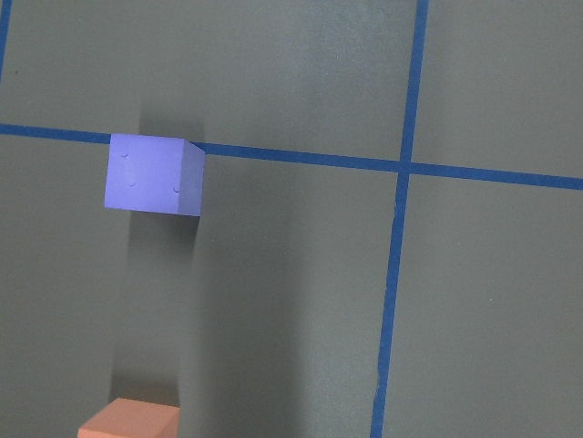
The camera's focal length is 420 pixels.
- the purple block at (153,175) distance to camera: 336mm
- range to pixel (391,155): 382mm
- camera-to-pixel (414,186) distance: 379mm
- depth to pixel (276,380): 382mm
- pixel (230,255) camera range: 389mm
